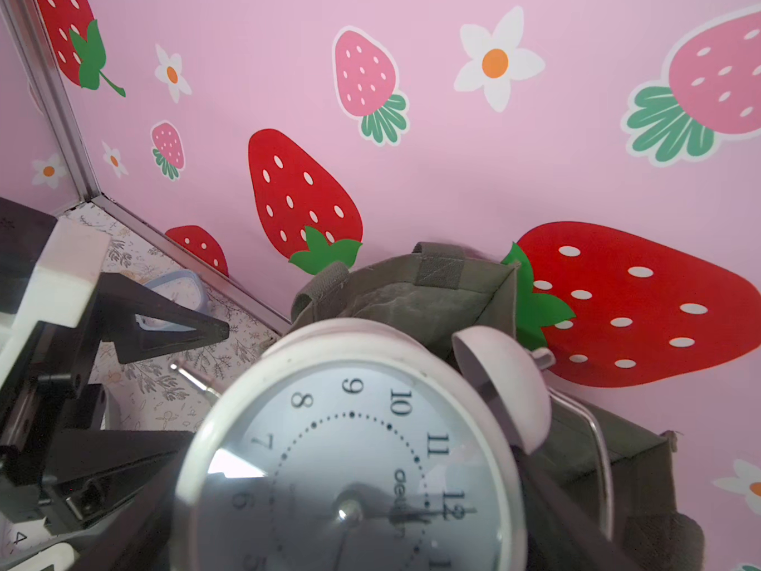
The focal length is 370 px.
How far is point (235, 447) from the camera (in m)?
0.074
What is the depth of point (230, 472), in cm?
7.4
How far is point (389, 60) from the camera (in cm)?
31.7
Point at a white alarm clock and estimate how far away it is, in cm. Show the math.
Position in the image: (348, 487)
Endpoints: (185, 459), (513, 459)
Size in the image = 513 - 185 = 328 px
Physical size ≈ 6.5 cm
Depth = focal length × physical size / size in the image = 370 × 6.5 / 328 = 7.3 cm
